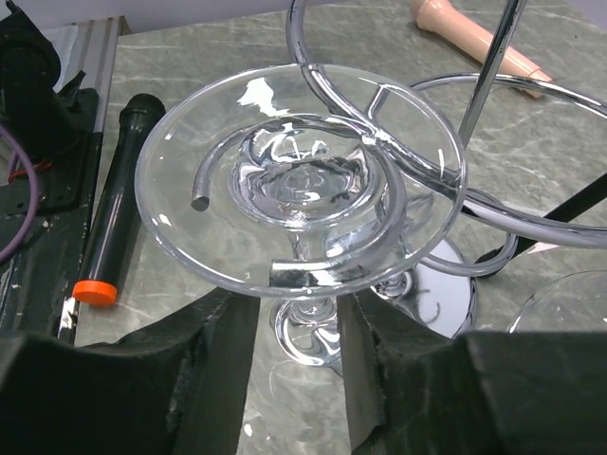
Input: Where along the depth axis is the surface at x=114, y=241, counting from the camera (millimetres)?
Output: 331 millimetres
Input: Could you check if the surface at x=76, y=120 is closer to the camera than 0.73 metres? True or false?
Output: True
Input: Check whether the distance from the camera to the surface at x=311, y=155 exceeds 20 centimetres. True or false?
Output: False
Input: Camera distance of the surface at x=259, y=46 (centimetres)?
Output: 54.4 centimetres
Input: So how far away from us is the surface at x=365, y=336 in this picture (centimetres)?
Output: 7.9 centimetres
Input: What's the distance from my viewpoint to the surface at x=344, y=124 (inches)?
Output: 5.3 inches
